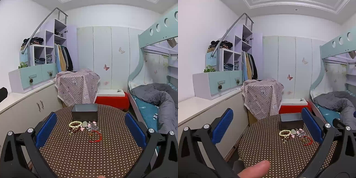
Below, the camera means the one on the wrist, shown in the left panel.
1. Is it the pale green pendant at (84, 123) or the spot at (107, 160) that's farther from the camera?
That would be the pale green pendant at (84, 123).
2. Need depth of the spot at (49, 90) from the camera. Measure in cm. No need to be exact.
About 110 centimeters from the camera.
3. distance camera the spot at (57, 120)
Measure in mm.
About 469 millimeters from the camera.
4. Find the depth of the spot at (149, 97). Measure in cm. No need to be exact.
The camera is 105 centimeters from the spot at (149, 97).
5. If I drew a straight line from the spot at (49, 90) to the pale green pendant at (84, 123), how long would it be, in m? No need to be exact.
Estimated: 0.88 meters.
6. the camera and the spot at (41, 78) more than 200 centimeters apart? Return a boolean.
false
